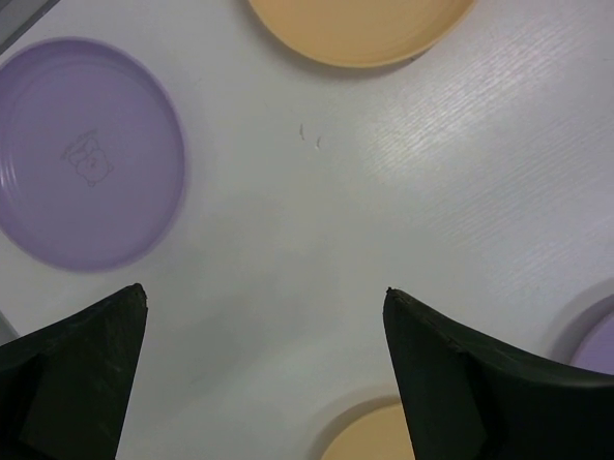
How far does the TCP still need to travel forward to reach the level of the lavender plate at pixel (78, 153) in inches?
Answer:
Approximately 8.6 inches.
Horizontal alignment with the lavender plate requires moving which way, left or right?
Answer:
The answer is left.
